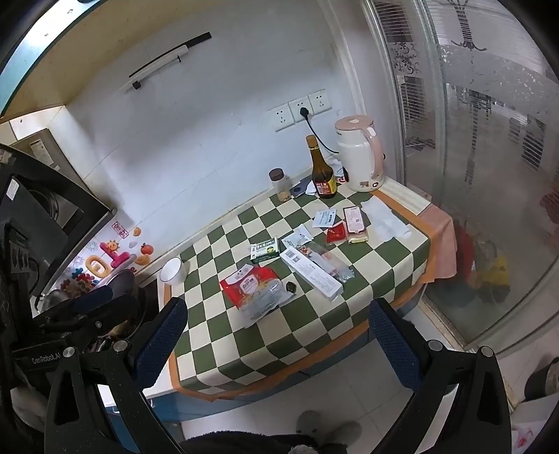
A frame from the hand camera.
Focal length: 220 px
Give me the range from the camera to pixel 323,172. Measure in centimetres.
71.9 centimetres
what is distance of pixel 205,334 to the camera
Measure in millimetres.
566 millimetres
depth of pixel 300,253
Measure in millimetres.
630 millimetres
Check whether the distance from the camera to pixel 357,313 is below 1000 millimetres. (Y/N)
Y
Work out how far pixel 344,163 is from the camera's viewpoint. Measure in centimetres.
70.9 centimetres
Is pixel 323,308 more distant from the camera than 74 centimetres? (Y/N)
N
